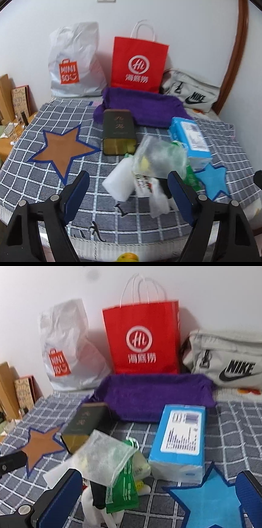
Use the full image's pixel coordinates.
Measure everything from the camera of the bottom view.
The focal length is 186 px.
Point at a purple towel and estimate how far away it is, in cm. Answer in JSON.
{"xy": [155, 397], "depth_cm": 54.6}
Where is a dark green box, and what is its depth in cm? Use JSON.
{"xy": [84, 426], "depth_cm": 36.5}
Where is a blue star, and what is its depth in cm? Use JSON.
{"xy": [209, 506], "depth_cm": 26.7}
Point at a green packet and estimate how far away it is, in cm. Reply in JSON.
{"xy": [123, 490], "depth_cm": 24.5}
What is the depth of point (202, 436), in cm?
32.5
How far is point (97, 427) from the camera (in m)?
0.37
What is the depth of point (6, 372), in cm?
77.0
